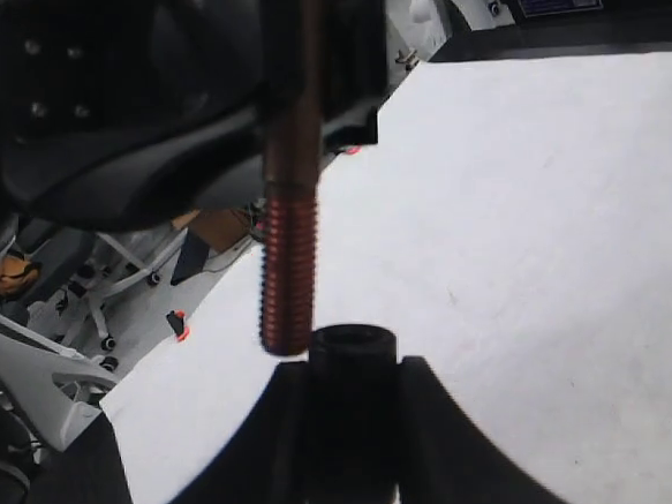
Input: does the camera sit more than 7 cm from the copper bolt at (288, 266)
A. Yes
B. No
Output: A
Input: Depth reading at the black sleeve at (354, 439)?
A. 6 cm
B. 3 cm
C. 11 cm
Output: C
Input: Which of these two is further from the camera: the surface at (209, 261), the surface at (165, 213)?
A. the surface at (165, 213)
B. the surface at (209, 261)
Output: B
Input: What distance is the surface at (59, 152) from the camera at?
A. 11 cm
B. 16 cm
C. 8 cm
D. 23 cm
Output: A
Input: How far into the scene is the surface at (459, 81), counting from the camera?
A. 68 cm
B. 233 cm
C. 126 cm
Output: A
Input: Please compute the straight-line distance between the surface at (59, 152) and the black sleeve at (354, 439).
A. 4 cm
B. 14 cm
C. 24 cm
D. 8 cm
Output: D
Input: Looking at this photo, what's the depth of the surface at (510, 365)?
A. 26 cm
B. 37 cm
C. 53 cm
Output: B
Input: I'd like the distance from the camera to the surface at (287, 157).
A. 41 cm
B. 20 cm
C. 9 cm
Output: C
